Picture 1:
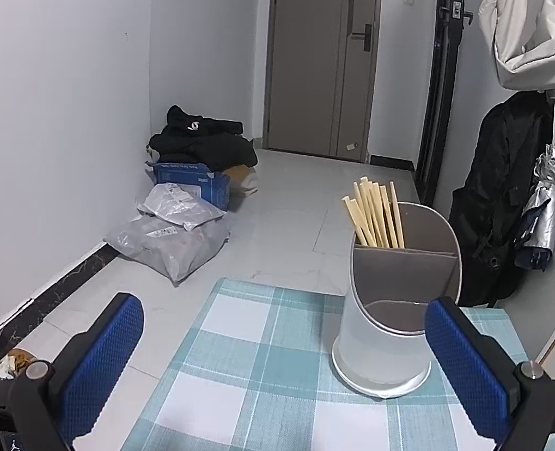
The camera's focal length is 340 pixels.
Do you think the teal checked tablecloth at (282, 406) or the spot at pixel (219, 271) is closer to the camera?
the teal checked tablecloth at (282, 406)

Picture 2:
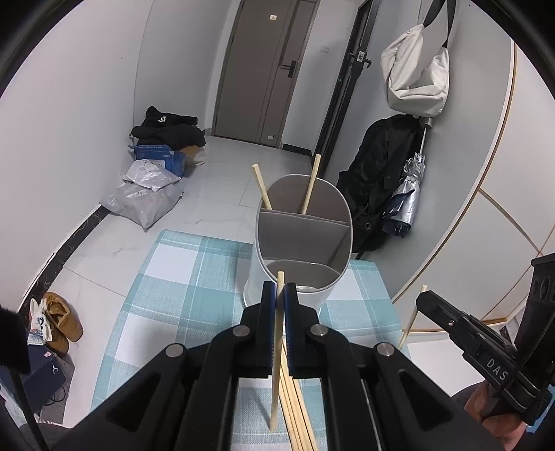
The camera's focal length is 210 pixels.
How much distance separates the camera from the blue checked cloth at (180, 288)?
roughly 0.29 meters

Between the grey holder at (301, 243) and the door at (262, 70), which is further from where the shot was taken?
the door

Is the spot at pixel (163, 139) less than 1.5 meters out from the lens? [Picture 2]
yes

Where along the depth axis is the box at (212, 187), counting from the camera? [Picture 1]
roughly 1.42 meters

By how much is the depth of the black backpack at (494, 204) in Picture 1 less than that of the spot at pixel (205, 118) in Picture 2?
1.64 meters

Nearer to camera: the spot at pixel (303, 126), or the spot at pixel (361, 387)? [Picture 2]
the spot at pixel (361, 387)

